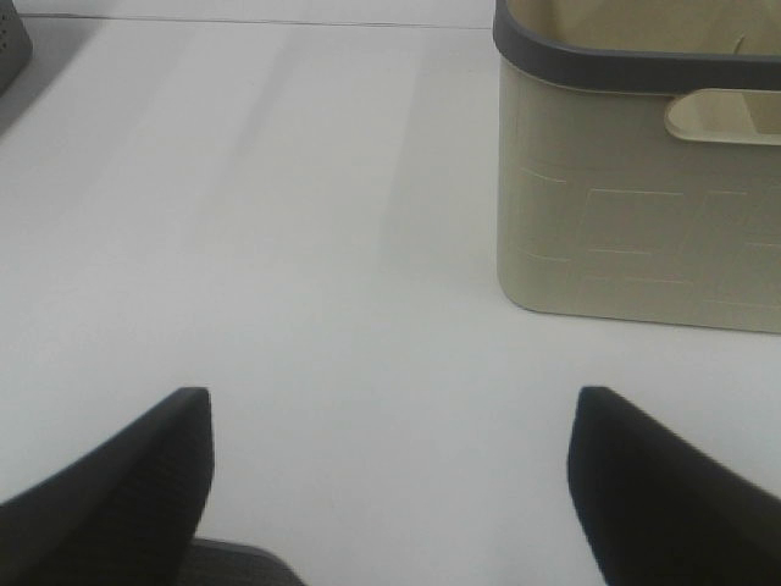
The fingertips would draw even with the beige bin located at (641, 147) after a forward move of 19.5 centimeters.
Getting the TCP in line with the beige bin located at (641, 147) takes 12.5 centimeters to the right and 2.3 centimeters up.
